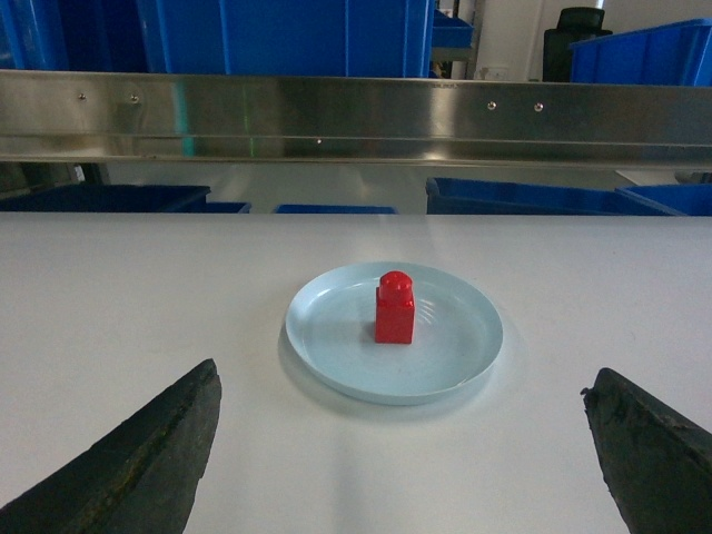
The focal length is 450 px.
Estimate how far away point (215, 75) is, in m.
0.485
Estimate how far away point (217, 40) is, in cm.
47.2
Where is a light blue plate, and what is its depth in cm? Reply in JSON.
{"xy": [335, 346], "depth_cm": 36.7}
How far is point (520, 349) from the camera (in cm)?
36.9
